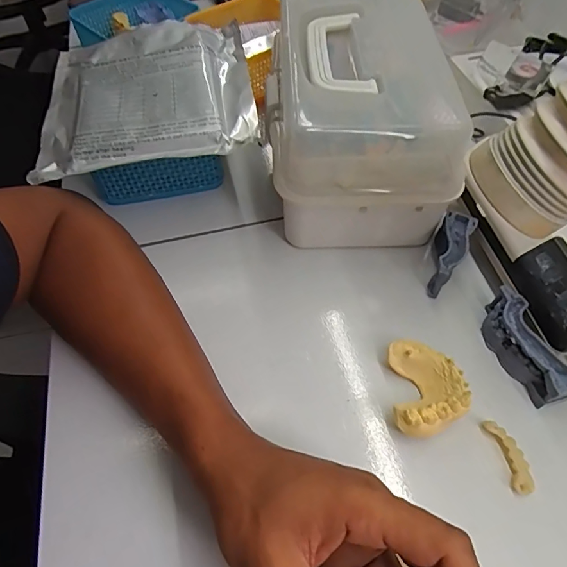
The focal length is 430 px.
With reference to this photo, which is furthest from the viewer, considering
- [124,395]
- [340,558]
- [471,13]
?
[471,13]

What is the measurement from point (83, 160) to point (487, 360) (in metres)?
0.371

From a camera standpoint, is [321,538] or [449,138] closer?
[321,538]

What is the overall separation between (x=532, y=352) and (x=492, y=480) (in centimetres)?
9.6

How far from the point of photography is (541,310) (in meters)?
0.327

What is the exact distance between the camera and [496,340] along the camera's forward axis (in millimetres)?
345

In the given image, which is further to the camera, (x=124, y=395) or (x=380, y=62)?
(x=380, y=62)

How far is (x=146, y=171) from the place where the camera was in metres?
0.407

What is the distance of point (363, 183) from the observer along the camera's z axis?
1.130 feet

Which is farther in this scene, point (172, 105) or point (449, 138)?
point (172, 105)

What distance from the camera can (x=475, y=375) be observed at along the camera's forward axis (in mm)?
342

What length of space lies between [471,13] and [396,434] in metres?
0.546

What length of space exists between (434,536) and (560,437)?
0.574ft

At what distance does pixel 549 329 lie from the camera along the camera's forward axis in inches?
12.60

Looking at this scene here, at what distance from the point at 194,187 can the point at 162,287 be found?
0.153 meters

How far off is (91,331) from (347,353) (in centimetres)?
19.6

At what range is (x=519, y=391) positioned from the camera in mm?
335

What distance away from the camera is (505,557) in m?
0.277

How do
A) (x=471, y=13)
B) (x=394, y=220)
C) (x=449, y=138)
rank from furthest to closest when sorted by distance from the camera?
1. (x=471, y=13)
2. (x=394, y=220)
3. (x=449, y=138)

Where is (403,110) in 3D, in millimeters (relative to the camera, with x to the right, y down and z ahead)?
(95, -138, 342)

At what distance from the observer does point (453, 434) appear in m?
0.320

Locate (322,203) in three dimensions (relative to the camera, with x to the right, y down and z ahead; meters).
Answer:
(0.032, -0.066, 0.352)

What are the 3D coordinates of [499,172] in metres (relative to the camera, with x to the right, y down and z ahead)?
(0.114, -0.059, 0.229)
